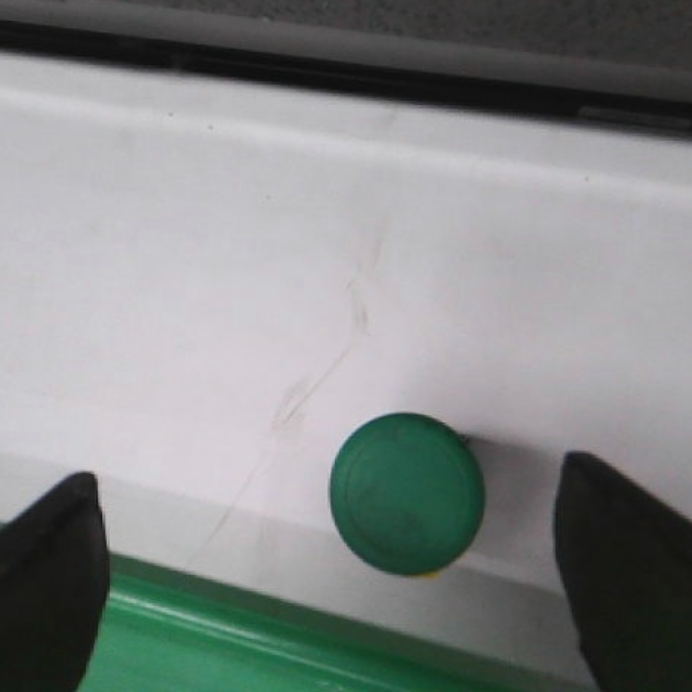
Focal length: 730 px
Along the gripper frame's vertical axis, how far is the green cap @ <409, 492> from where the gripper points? down: 32 mm
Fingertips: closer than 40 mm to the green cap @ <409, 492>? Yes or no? no
